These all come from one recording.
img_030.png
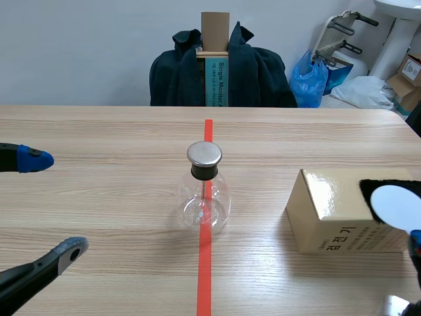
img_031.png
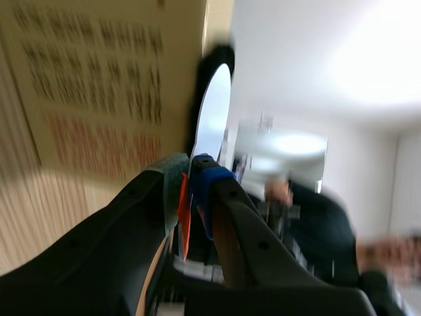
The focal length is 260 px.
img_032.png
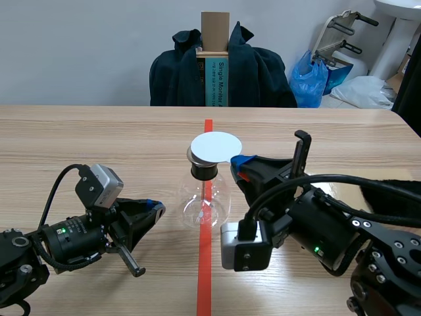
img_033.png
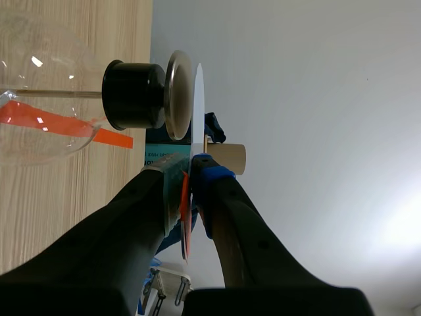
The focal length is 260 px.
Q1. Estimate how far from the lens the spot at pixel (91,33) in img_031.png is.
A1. 0.12 metres

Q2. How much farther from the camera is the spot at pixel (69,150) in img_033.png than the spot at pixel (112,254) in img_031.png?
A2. 0.21 metres

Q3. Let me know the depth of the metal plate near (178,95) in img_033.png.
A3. 0.13 metres

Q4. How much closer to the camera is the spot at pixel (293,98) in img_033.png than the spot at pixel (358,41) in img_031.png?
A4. 0.34 metres

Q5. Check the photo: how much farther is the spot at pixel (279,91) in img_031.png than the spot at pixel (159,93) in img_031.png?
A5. 1.98 metres

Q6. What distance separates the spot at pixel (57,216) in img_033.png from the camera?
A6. 0.27 metres

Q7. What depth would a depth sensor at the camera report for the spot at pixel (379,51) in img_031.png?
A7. 1.41 metres

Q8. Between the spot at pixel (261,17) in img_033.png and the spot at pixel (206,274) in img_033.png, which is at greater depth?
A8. the spot at pixel (206,274) in img_033.png

